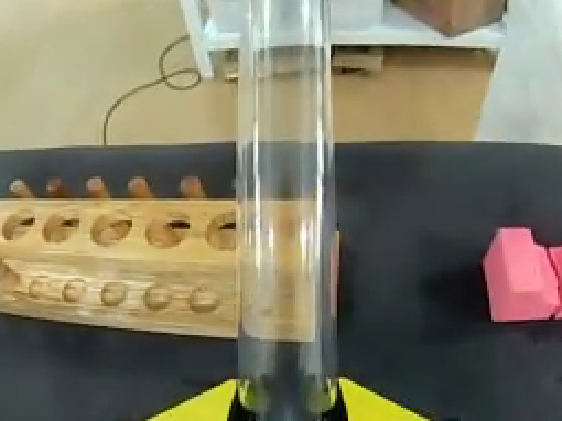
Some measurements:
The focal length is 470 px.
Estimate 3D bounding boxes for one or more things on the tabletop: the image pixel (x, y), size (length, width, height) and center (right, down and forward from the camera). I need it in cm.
1. pink block: [521, 278], [4.3, 3.7, 4.0], [13.6, 4.0, 24.0] cm

